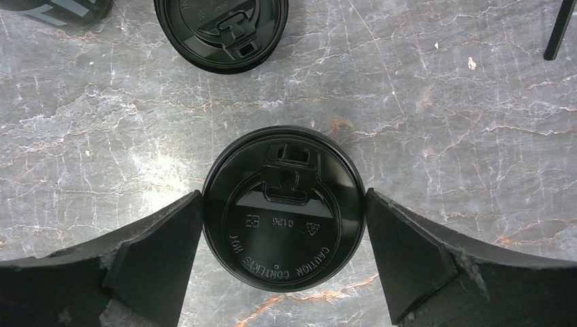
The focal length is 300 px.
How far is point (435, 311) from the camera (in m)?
0.08
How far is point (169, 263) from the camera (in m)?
0.11
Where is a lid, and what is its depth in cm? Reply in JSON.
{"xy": [223, 33], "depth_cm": 21.7}
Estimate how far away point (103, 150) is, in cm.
24.6
